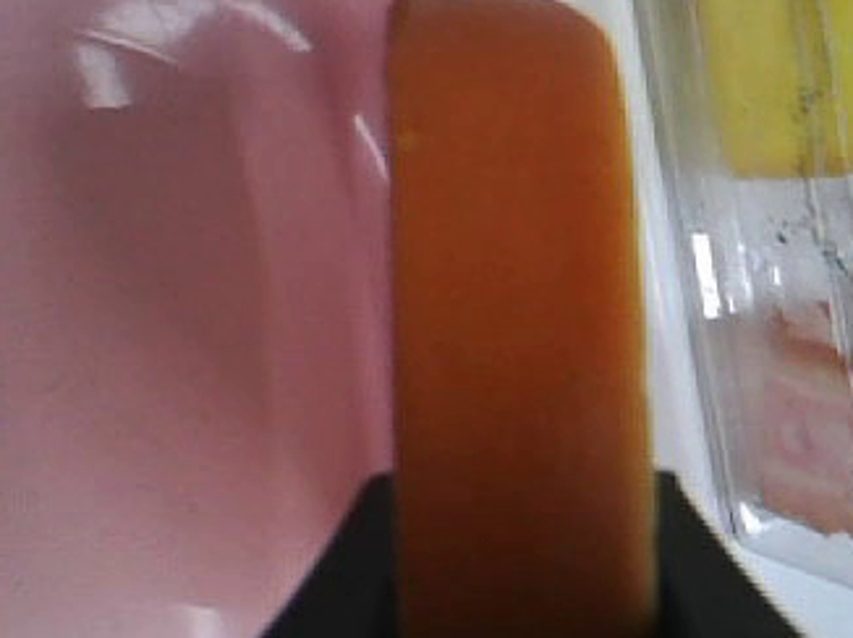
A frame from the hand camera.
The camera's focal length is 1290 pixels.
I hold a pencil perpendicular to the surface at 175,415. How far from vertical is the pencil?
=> 2 deg.
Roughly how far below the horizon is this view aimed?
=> 52 deg.
